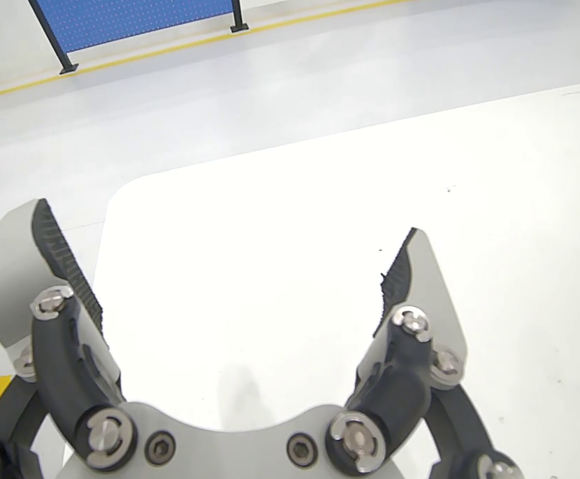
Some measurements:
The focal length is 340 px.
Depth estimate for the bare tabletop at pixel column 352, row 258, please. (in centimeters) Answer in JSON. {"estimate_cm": 33.2}
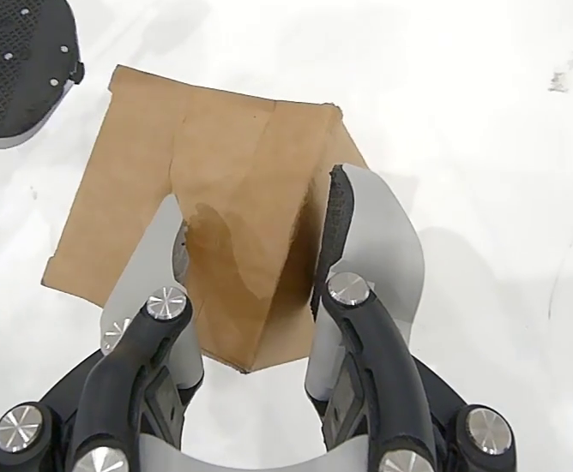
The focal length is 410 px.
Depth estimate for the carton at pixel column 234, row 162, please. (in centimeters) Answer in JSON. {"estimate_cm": 12.0}
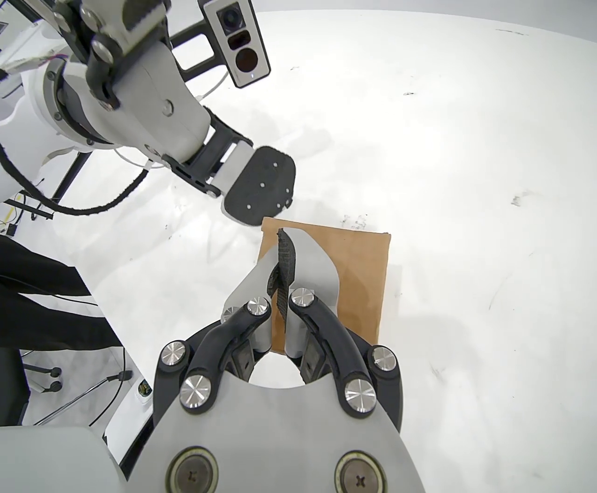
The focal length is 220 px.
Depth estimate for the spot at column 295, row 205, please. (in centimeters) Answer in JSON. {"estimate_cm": 25.3}
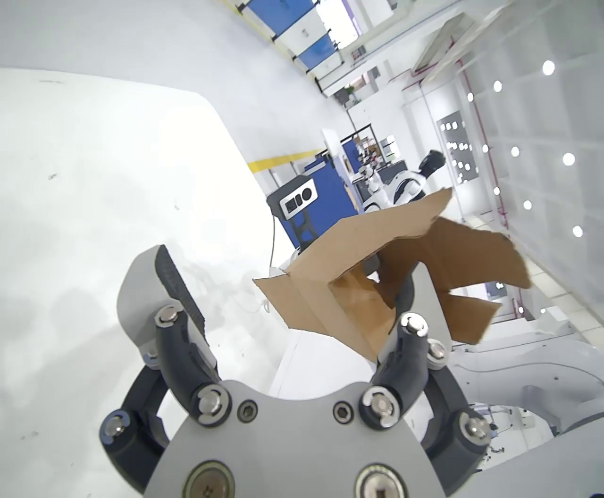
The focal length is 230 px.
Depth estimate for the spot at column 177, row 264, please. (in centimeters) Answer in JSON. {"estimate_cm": 34.9}
